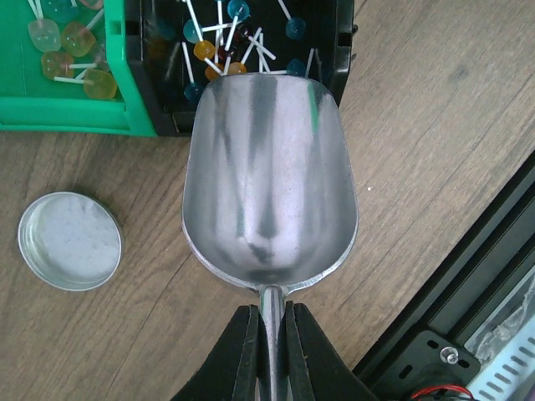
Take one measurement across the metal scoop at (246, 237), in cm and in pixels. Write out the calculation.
True size ≈ 5.3 cm
Edges: (186, 237), (354, 237)
Apparent size = 354 - 186 = 168 px
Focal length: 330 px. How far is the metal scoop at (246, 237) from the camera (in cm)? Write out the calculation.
Depth = focal length · true size / apparent size = 330 · 5.3 / 168 = 10.4 cm
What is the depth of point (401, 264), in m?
0.280
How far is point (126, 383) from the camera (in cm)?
30.8
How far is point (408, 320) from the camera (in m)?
0.290
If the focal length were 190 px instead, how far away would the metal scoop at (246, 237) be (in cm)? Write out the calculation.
Depth = focal length · true size / apparent size = 190 · 5.3 / 168 = 6.0 cm
